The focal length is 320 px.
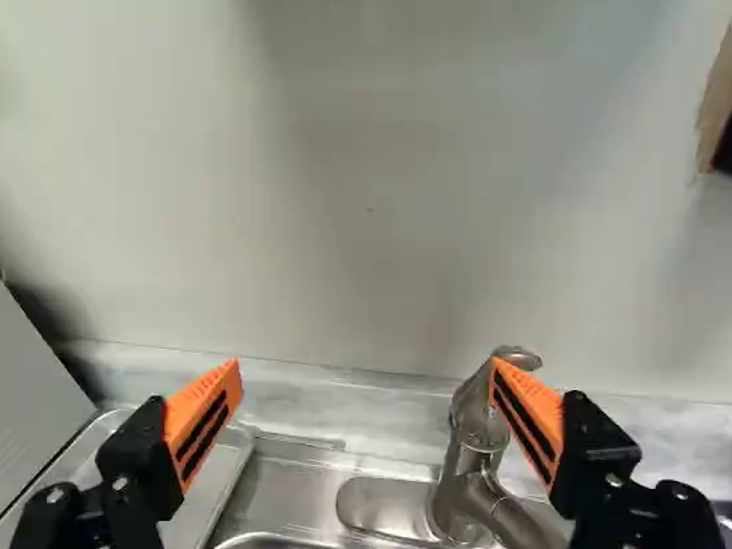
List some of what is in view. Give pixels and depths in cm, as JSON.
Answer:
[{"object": "wall", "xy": [363, 160], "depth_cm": 26.6}]

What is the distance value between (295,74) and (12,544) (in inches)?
11.05

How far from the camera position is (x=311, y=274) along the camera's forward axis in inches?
13.00

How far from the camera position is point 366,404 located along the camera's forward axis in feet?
1.255

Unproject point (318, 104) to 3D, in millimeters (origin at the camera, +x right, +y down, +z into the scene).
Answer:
(-36, -129, 251)

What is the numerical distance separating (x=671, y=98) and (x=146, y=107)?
1.282 feet

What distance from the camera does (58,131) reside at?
0.967 feet

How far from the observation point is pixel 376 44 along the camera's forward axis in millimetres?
227

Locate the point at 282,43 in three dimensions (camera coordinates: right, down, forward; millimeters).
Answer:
(-60, -164, 235)

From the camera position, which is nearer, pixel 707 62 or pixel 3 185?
pixel 707 62

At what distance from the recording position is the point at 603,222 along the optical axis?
0.849 feet

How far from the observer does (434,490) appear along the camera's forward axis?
339mm

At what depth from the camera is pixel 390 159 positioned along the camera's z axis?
0.262 meters

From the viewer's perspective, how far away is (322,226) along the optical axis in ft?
0.988

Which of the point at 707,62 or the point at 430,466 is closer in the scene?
the point at 707,62

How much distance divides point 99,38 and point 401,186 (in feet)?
0.857

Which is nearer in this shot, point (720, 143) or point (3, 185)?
point (720, 143)

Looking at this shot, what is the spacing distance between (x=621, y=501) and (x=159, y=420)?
0.528ft
